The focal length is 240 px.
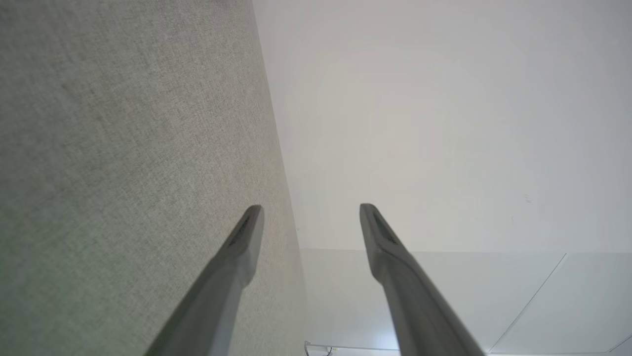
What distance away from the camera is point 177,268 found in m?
0.153

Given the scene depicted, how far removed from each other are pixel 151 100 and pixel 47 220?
7.6 cm

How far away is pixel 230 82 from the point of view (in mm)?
220

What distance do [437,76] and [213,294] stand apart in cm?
45.6

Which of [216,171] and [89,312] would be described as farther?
[216,171]

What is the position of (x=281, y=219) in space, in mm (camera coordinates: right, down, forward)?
(-50, 73, 363)

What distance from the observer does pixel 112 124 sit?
0.114 m

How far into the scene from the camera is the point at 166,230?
14.4cm

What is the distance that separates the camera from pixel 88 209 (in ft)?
0.341

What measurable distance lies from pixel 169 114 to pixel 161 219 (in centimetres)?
6.3

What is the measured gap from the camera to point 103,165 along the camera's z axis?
110 mm

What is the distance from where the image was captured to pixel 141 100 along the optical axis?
5.05 inches

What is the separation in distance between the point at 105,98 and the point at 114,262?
79mm

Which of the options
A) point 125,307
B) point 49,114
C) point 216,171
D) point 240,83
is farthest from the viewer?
point 240,83

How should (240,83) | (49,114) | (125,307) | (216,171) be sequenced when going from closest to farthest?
(49,114)
(125,307)
(216,171)
(240,83)

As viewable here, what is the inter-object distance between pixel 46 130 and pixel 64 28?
42 mm

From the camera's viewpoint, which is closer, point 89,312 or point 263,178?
point 89,312

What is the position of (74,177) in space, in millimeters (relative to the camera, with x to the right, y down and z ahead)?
(-102, 3, 99)

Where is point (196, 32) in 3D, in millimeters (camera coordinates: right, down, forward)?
(-86, -100, 172)

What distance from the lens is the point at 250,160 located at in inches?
10.09

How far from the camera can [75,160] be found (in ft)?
0.324

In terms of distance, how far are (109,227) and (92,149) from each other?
0.123 ft
